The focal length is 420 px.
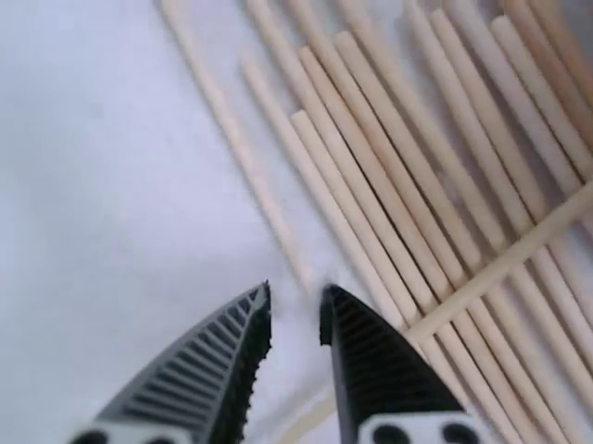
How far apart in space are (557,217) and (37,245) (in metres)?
0.177

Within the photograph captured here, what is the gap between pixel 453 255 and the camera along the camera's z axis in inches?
5.25

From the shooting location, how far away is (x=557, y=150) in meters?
0.122

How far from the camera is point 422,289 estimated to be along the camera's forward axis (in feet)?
0.451

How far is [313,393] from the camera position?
0.154 metres

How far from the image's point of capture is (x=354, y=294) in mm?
142

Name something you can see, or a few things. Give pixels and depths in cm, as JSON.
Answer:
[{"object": "outermost sticks", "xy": [370, 166], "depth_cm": 13.1}]

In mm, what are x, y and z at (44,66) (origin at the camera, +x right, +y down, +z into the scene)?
(-84, -52, 139)

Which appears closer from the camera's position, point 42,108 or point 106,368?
point 42,108

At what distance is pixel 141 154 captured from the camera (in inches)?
5.56

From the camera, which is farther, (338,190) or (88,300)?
(88,300)

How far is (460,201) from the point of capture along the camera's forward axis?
13.0cm

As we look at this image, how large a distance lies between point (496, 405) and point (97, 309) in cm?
14.6

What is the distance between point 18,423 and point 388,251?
0.169 meters

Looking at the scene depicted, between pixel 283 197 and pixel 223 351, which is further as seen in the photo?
pixel 283 197

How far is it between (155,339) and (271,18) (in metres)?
0.119

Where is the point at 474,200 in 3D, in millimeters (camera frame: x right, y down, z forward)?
(54, -7, 128)

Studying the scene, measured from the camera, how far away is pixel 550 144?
12.1cm
